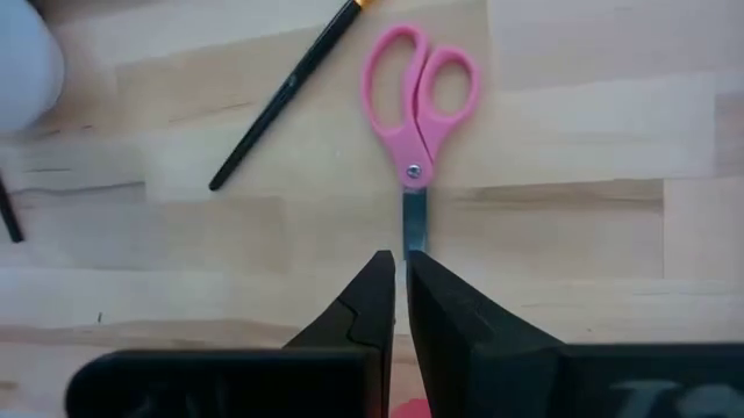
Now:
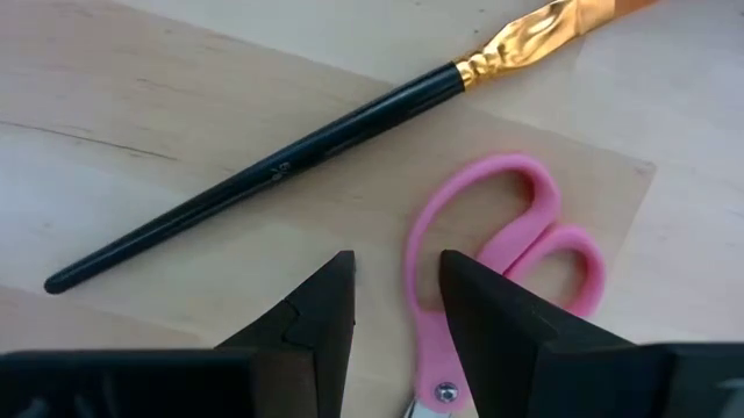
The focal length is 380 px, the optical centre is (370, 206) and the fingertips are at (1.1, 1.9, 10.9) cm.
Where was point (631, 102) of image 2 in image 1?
out of view
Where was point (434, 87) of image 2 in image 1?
[343, 13]
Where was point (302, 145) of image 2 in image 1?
[299, 66]
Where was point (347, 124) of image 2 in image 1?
[313, 50]
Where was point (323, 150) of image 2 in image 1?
[307, 66]
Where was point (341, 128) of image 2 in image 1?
[310, 52]
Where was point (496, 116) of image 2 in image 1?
[385, 12]
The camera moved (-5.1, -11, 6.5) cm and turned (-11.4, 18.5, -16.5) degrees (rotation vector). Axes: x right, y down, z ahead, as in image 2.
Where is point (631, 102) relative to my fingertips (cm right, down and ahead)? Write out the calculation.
Same point in image 1: out of view, so can't triangulate
Depth ~ 9.8 cm
Right of the camera = (x - centre x) * depth / focal length = (631 - 370) * 9.8 / 380 = 6.7 cm
Down from the camera = (y - centre y) * depth / focal length = (102 - 206) * 9.8 / 380 = -2.7 cm
Offset = (right, down, depth) - fingertips = (6.7, -2.7, 9.8) - (1.1, 1.9, 10.9) = (5.6, -4.6, -1.1) cm
Between the fingers? no
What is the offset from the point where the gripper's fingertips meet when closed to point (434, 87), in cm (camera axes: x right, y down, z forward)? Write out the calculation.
Same point in image 1: (343, 13)
Lens distortion: small
Corrected for the turn = (343, 13) rotated by (11.4, -18.5, 16.5) degrees = (283, -129)
Disparity in y = -129 - 87 = -216 px
Pixels from centre = -129 - 206 = -335 px
Depth = (focal length * move down - pixels from centre * move ahead) / disparity = (380 * (-11) - (-335) * 6.5) / (-216) = (-4180 - (-2177.5)) / (-216) = -2002.5 / (-216) = 9.3 cm
Right of the camera = (x - centre x) * depth / focal length = (434 - 370) * 9.3 / 380 = 1.6 cm
Down from the camera = (y - centre y) * depth / focal length = (87 - 206) * 9.3 / 380 = -2.9 cm
Offset = (right, down, depth) - fingertips = (1.6, -2.9, 9.3) - (1.1, 1.9, 10.9) = (0.5, -4.8, -1.6) cm
Between the fingers? no
